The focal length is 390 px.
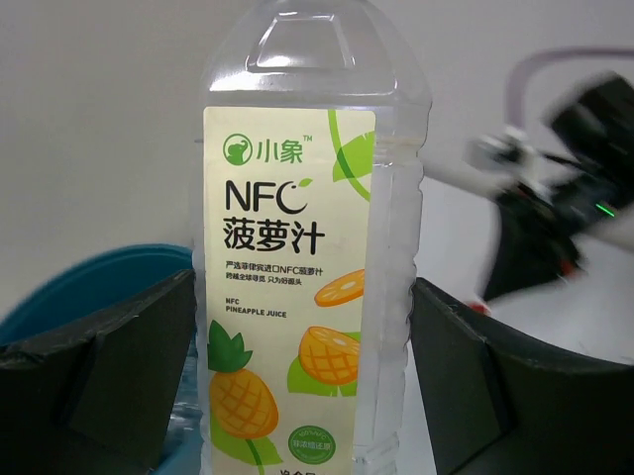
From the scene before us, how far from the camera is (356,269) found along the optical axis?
0.396 ft

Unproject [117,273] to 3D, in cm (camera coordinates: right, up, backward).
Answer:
(-21.6, -3.5, -41.8)

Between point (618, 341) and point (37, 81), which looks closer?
point (37, 81)

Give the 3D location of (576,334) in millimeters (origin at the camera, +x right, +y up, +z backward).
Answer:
(380, -138, -564)

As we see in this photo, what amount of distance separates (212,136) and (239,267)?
0.040 meters

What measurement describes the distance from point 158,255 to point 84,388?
354 mm

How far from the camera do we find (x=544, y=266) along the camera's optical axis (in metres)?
0.382

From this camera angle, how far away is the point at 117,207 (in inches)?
24.78

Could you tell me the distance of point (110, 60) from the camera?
526 mm

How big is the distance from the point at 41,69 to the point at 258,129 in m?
0.518

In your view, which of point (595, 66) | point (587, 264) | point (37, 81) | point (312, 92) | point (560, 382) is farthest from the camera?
point (587, 264)

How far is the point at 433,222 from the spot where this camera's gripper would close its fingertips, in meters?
0.650

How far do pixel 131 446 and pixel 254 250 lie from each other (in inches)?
2.39

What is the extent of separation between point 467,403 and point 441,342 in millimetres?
20

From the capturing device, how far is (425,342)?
12.3 cm

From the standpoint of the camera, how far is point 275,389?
5.07 inches

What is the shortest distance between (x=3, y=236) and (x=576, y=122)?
0.703 metres

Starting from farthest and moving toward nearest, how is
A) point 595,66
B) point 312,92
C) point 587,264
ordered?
1. point 587,264
2. point 595,66
3. point 312,92

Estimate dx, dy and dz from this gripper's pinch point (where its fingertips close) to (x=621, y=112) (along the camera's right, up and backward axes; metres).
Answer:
(0.276, 0.131, -0.192)

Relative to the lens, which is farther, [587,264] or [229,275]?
[587,264]

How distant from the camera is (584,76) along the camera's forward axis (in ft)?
1.800

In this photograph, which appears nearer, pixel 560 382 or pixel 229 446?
pixel 560 382

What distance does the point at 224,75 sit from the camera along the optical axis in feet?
0.377

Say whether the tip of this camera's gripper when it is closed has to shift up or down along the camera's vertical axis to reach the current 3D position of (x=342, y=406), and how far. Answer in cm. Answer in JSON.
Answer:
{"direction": "down", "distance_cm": 3.9}

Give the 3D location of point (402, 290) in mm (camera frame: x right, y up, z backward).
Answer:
(30, -17, -136)

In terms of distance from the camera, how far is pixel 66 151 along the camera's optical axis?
1.760ft

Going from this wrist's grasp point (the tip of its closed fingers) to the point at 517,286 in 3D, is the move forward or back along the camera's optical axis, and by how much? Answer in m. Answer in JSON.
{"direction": "forward", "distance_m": 0.255}
